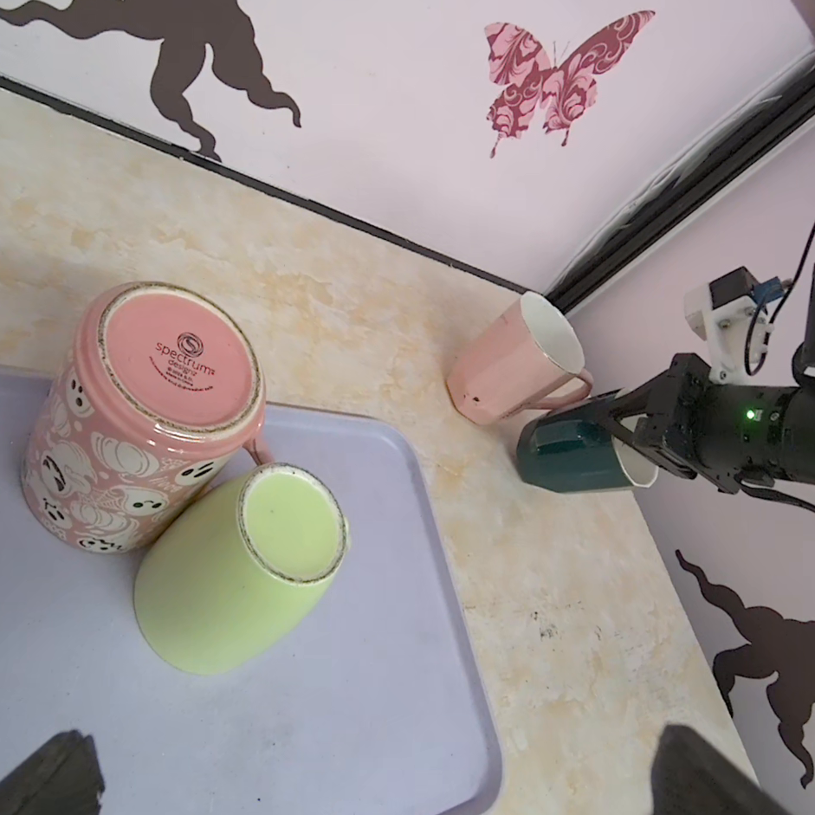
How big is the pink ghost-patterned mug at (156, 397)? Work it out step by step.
Real size ≈ 13.1 cm
Endpoints: (23, 489), (244, 337)
Size in the image = √((244 - 23)² + (489 - 337)²) = 268 px
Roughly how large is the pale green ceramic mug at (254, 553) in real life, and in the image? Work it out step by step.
Real size ≈ 11.8 cm
Endpoints: (156, 652), (324, 485)
Size in the image = √((324 - 156)² + (652 - 485)²) = 237 px
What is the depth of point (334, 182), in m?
0.620
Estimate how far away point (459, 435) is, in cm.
56.2
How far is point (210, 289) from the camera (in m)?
0.448
